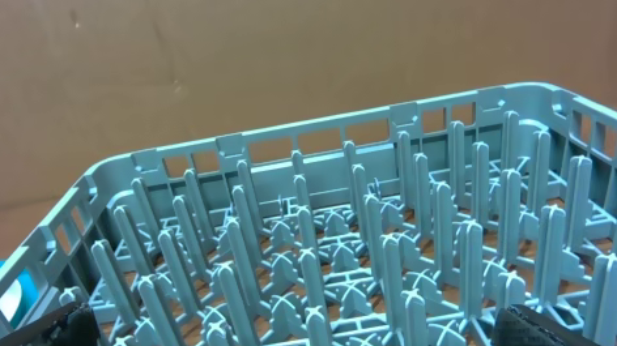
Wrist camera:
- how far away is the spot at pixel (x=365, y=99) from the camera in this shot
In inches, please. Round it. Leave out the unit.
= 24
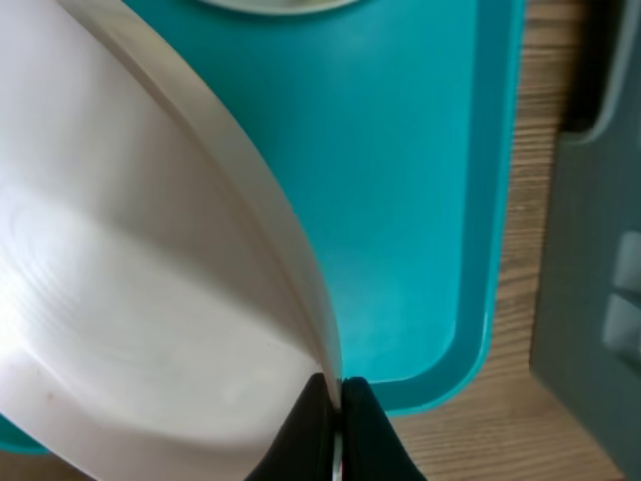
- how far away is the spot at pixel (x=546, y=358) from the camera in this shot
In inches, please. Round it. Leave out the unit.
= 10
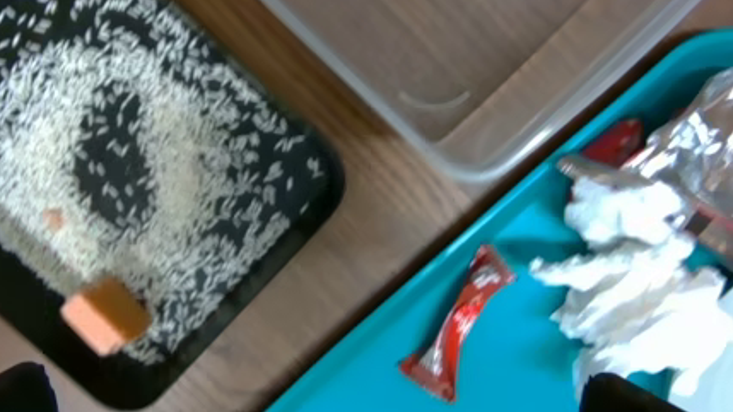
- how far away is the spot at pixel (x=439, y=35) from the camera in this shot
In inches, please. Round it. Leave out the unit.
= 12
